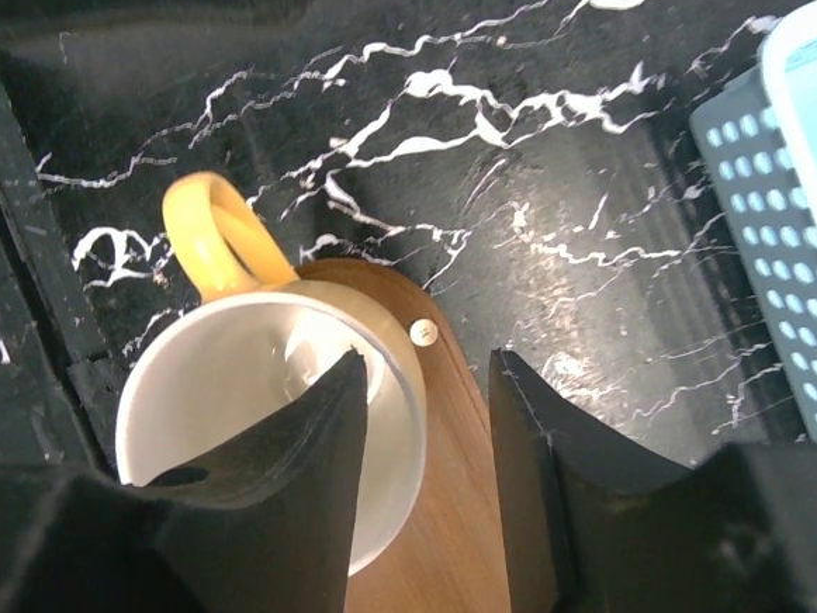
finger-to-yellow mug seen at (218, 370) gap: 0.068 m.
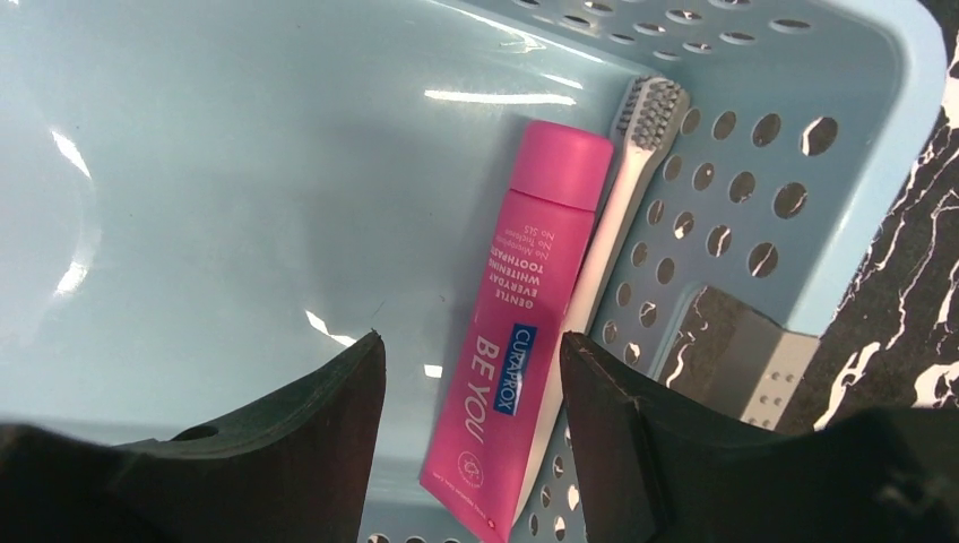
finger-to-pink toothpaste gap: 0.053 m.
